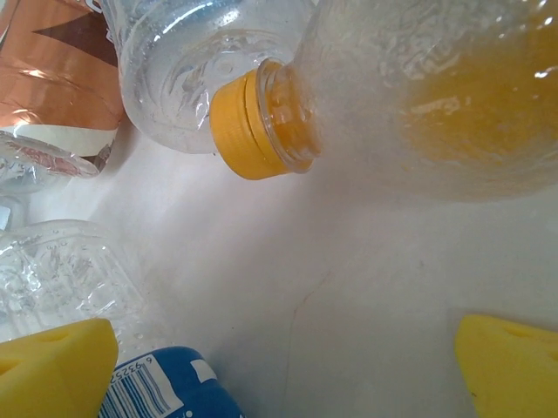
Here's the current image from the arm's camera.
The yellow cap near (248, 126) and point (112, 16) differ in depth, and the closer of them is the yellow cap near (248, 126).
The blue-labelled bottle near (161, 387) is at a depth of 10.4 centimetres.
The depth at point (189, 227) is 14.9 centimetres.
Seen from the camera, point (209, 75) lies at a depth of 11.5 centimetres.
The camera sees point (456, 220) at a depth of 9.6 centimetres.
